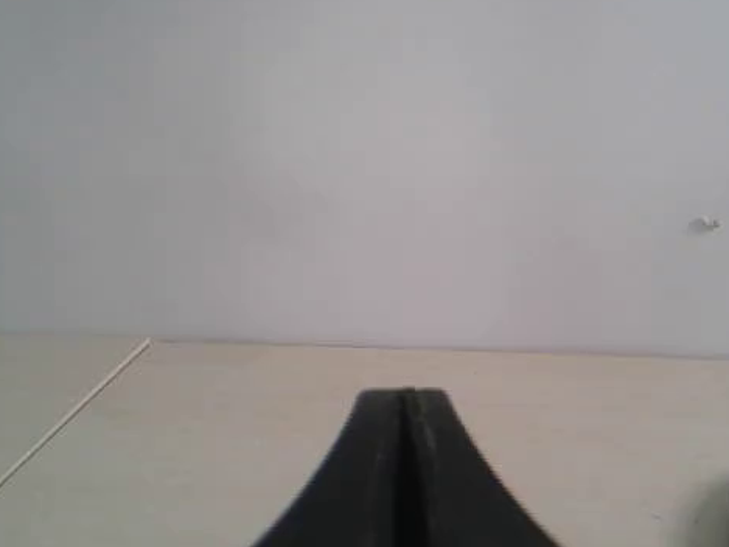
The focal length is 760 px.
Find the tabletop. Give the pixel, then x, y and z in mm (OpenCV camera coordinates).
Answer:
[31, 454], at (-248, 135, 597)

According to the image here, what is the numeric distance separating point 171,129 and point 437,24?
255 mm

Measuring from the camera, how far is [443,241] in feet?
2.257

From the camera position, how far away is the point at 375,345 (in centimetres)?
74.3

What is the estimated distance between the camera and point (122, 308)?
0.776m

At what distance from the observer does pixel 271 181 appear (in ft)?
2.274

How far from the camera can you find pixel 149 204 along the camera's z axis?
724mm

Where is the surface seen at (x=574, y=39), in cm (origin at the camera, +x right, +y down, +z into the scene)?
(16.7, -18.7, 59.9)

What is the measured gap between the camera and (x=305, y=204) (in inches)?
27.42

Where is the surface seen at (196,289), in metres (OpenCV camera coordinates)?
(-0.162, 0.015, 0.753)

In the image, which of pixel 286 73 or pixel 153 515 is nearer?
pixel 153 515

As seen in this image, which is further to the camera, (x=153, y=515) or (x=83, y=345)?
(x=83, y=345)

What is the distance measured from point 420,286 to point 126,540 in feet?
1.085

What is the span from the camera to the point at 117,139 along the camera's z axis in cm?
70.2

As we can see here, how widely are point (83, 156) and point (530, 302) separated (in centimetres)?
43.2

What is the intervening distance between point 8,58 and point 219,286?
0.896 ft

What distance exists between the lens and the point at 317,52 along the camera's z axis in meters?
0.639

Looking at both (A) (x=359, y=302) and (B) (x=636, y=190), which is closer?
(B) (x=636, y=190)
